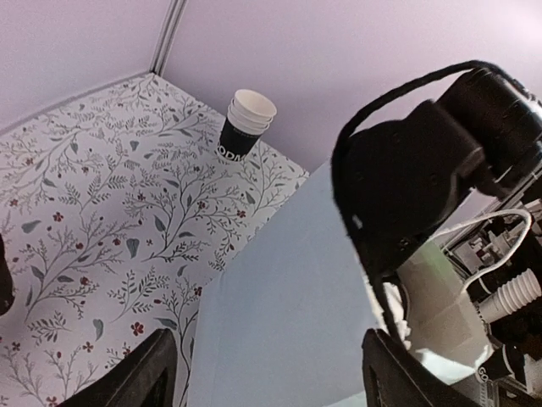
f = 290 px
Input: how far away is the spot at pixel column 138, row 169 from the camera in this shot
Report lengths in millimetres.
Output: 478 millimetres.
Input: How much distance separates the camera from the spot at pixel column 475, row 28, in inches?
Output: 17.8 inches.
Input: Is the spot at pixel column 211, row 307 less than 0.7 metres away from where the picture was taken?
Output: Yes.
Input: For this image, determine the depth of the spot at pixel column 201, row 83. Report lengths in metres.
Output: 0.758 metres.
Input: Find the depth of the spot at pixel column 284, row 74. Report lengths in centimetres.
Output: 67.1 centimetres.
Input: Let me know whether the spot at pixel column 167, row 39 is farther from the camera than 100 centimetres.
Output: No.
